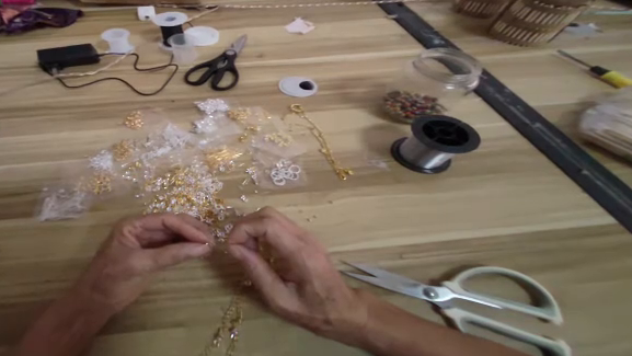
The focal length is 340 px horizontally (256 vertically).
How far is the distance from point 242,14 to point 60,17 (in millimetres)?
376

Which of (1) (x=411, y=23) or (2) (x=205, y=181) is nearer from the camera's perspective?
(2) (x=205, y=181)

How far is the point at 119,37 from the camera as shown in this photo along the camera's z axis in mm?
468

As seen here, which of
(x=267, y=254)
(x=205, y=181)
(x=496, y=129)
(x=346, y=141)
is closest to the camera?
(x=267, y=254)

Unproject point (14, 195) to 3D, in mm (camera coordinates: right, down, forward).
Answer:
(-338, 39, 332)

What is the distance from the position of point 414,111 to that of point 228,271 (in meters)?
0.337

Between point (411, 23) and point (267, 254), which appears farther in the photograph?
point (411, 23)

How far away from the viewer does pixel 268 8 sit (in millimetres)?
622

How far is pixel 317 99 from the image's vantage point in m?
0.507

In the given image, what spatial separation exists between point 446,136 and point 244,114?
0.236m

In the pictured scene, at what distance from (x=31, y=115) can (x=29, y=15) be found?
0.330 meters

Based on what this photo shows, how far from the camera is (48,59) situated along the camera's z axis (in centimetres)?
40.3

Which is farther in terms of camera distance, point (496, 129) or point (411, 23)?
point (411, 23)

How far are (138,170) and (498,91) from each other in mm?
536

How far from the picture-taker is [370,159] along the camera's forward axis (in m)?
0.463

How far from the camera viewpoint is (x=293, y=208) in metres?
0.402

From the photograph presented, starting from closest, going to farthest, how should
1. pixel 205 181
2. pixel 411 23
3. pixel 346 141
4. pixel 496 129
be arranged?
pixel 205 181 → pixel 346 141 → pixel 496 129 → pixel 411 23

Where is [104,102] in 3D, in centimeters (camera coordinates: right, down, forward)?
(-30.1, -13.6, 42.3)

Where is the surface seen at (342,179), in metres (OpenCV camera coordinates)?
(0.028, 0.001, 0.436)

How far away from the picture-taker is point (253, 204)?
39.5cm

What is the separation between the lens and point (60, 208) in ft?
1.110

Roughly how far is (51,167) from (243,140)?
0.804 ft

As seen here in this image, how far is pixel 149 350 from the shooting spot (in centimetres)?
30.6
